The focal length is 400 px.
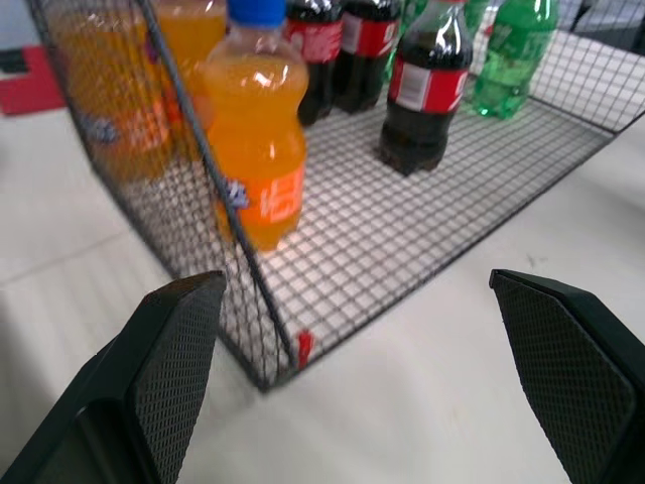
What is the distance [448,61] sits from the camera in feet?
0.923

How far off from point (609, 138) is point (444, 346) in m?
0.364

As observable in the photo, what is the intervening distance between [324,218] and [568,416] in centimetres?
24.1

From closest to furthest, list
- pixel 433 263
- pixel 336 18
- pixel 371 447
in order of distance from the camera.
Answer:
pixel 371 447, pixel 433 263, pixel 336 18

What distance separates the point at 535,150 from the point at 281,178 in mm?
300

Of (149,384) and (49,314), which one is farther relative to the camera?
(49,314)

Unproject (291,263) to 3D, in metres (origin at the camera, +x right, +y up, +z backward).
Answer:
(-0.021, -0.011, -0.269)

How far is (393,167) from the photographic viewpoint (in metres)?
0.356

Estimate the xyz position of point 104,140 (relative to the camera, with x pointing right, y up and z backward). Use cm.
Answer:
(-15.3, 7.5, -27.4)

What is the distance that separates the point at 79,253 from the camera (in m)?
0.261

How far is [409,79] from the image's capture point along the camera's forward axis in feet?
0.961

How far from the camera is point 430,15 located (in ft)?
0.909

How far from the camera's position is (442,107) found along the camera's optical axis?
0.301 metres

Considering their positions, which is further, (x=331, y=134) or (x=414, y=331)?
(x=331, y=134)

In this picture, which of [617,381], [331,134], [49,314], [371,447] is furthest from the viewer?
[331,134]

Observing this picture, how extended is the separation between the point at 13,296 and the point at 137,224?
8.5cm

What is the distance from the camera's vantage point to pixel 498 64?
404 mm

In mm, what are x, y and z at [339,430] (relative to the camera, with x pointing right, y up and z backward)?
(8, -91, -196)

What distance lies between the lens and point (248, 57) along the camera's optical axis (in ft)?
0.624

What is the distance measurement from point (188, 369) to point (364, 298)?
0.601ft

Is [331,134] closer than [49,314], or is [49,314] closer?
[49,314]

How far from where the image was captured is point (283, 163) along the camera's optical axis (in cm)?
22.6

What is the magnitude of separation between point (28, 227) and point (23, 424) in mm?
145
